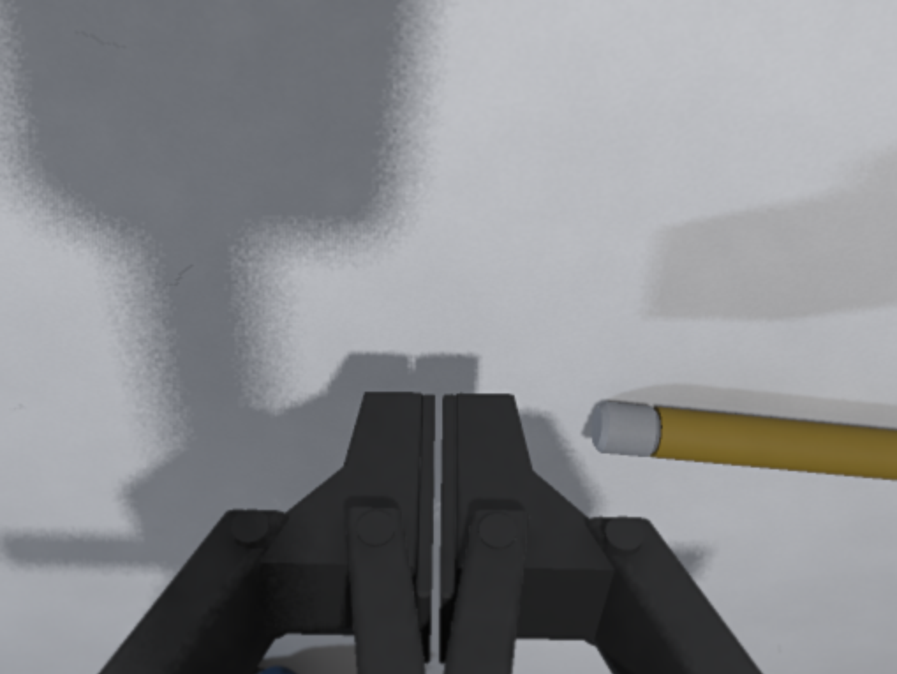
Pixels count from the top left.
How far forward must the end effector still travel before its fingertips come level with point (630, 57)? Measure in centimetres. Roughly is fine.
2 cm
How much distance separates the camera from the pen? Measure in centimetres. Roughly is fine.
17 cm
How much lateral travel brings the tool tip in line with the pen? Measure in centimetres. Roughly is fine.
Right 7 cm
